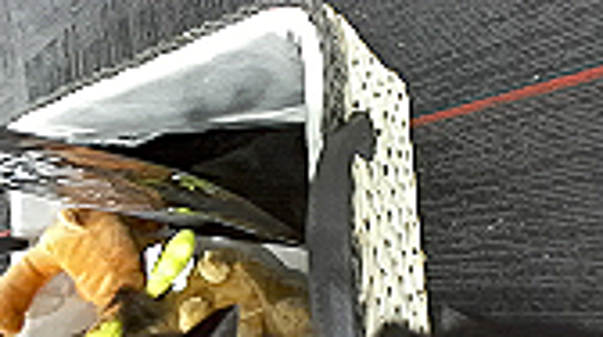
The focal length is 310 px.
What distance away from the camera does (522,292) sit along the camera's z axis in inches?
9.88

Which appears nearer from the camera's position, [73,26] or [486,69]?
[486,69]

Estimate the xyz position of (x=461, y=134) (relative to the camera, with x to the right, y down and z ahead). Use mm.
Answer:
(149, -33, 277)

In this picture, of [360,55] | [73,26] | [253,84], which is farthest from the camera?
[73,26]

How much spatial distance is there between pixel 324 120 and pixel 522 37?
0.219 metres

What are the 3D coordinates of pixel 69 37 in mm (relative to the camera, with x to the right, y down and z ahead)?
(-438, -263, 612)

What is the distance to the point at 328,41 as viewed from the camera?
16.4 centimetres

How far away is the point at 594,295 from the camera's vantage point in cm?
23.0

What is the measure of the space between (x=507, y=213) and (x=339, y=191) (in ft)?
0.703

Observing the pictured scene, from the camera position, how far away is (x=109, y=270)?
1.064 ft

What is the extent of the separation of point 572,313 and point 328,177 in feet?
0.827

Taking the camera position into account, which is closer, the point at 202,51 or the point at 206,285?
the point at 202,51

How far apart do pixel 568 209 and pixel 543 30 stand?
0.144 m

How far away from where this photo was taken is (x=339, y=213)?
0.115 meters

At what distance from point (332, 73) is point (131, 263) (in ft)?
0.983

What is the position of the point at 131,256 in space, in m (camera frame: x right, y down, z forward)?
(-0.176, 0.093, 0.340)

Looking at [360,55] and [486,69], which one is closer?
[360,55]

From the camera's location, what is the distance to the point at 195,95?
0.866 ft

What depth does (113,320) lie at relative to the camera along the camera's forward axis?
29.0 cm

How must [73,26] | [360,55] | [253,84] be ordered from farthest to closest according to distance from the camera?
[73,26] > [253,84] > [360,55]

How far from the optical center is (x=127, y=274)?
1.072 feet

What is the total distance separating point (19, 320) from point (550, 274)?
50.1 cm

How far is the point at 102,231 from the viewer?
336 millimetres
